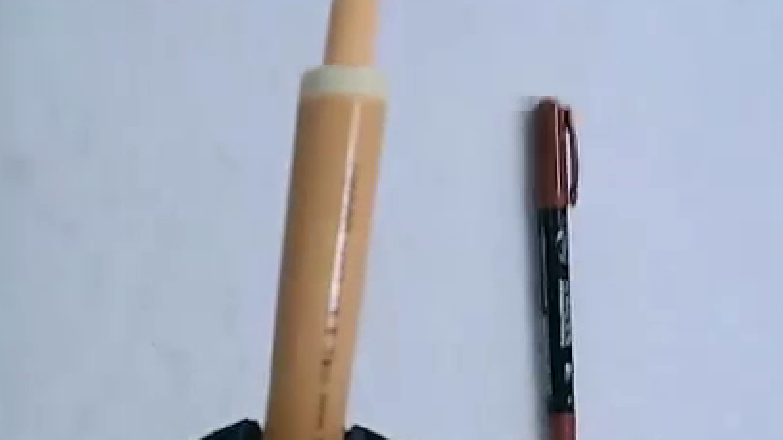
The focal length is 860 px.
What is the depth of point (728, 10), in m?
0.36
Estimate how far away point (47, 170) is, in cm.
30.3
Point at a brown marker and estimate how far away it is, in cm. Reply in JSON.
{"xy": [557, 293], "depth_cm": 34.2}
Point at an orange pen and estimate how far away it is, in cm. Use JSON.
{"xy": [313, 275], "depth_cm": 12.6}
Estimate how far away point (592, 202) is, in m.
0.35
